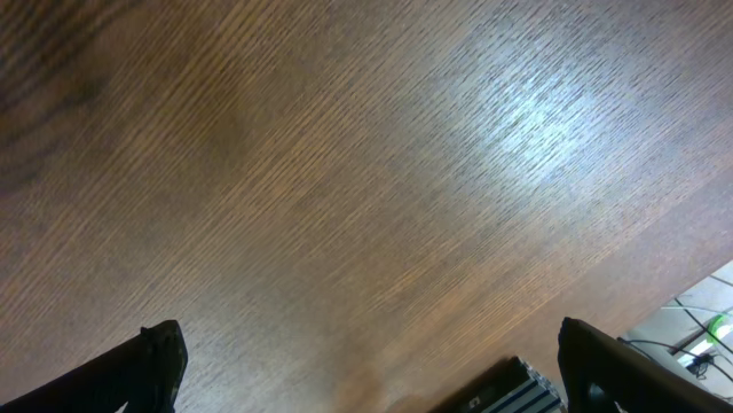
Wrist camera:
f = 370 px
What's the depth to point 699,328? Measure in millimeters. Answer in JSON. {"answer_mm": 331}
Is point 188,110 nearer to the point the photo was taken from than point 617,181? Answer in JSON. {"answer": true}
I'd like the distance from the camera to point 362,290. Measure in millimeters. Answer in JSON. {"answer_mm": 237}
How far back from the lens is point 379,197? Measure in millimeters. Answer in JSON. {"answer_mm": 205}
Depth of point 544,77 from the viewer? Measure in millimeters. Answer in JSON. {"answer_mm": 187}
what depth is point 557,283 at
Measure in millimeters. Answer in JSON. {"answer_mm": 265}
